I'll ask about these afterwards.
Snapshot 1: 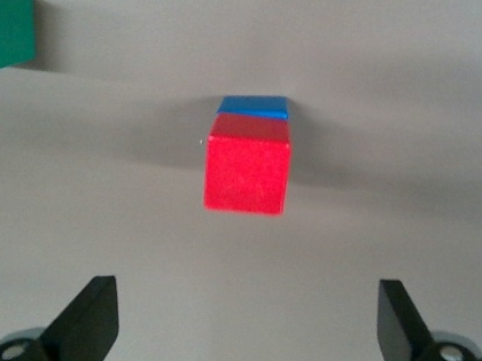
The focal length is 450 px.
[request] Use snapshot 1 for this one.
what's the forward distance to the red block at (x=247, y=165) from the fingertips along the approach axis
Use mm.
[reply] 112
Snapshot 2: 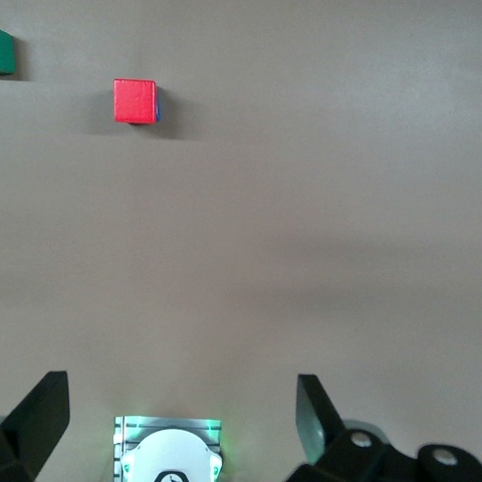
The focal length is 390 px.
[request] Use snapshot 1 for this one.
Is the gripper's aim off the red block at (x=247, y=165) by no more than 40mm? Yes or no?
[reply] yes
